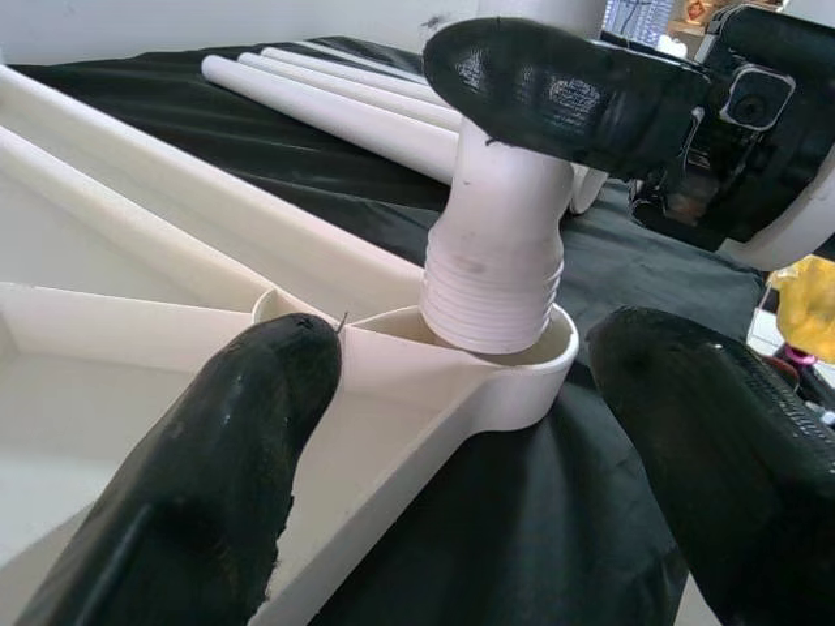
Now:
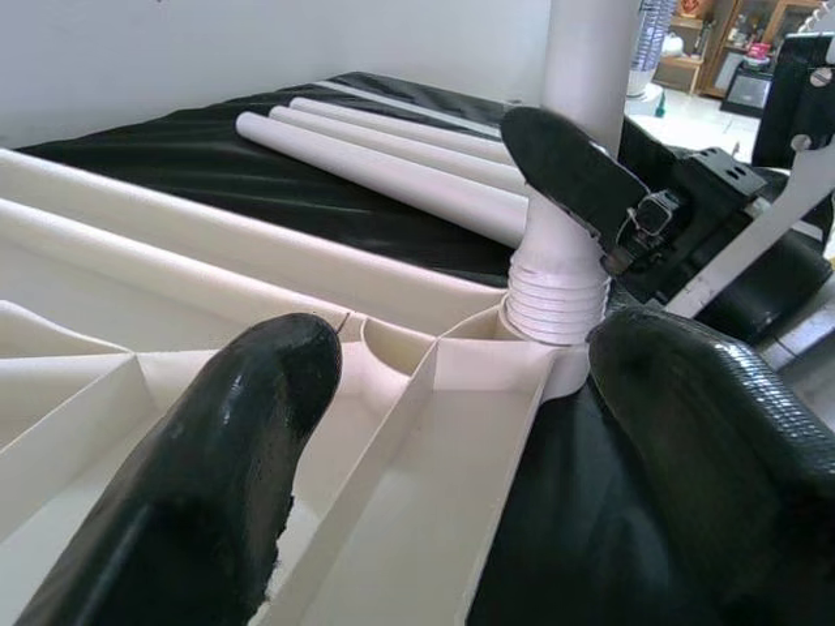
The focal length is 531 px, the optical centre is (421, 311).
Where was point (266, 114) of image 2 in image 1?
[235, 59]
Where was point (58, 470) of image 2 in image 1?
out of view
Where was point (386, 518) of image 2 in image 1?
hidden
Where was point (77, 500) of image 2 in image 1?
out of view
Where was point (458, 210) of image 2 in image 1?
[414, 158]
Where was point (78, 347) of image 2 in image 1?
out of view
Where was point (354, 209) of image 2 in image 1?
[308, 151]
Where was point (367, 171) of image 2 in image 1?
[327, 116]
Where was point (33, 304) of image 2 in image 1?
out of view
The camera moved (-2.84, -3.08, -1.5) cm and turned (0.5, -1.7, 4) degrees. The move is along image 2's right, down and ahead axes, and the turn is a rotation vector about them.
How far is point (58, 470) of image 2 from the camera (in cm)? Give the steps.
In image 1: out of view, so can't triangulate
Estimated depth ≈ 18.5 cm
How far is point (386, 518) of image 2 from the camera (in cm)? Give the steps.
In image 1: hidden, so can't triangulate
Estimated depth ≈ 18.0 cm
